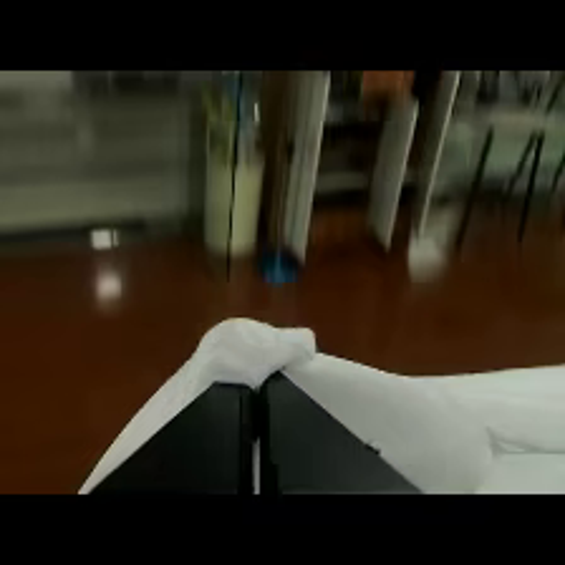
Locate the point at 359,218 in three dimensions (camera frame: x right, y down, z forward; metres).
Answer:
(0.402, -0.310, 2.534)

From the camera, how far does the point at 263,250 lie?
2.383 metres

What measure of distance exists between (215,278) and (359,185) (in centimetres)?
74.7

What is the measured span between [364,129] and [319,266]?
555 mm

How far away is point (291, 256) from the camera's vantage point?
7.651 feet

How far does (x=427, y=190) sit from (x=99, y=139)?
129.8cm

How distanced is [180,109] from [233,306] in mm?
721

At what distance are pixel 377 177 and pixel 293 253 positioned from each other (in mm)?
489

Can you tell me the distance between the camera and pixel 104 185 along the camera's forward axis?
2.197 m

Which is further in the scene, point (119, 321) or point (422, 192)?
point (422, 192)

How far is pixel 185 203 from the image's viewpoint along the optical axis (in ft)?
7.672

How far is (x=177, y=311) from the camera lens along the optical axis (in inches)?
79.33

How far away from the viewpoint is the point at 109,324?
6.321ft

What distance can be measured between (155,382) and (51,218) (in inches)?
32.68

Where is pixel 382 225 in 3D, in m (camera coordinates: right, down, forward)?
(0.491, -0.275, 2.503)

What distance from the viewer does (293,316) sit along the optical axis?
80.84 inches

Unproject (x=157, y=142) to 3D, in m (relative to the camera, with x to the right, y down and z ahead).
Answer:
(-0.379, -0.539, 2.177)

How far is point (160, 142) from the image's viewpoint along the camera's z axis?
217.9 centimetres

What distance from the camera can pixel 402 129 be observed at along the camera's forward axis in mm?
2278
